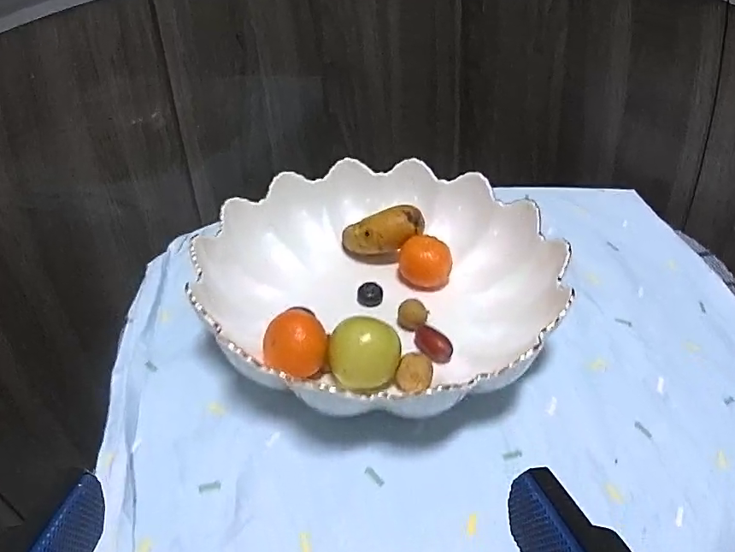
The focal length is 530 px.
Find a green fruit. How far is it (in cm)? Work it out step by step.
Position in the image: (366, 348)
Endpoints: (328, 353), (401, 353)
Size in the image = 401 - 328 = 73 px
Real size: about 4.7 cm
Distance = focal length * real size / size in the image = 530 * 4.7 / 73 = 34.1 cm
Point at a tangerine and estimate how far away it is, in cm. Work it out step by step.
Position in the image: (295, 336)
Endpoints: (263, 338), (327, 346)
Size in the image = sqrt((327 - 263)^2 + (346 - 338)^2) = 64 px
Real size: about 4.1 cm
Distance = focal length * real size / size in the image = 530 * 4.1 / 64 = 34.0 cm
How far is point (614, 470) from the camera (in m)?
0.287
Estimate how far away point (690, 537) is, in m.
0.238
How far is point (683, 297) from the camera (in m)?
0.391
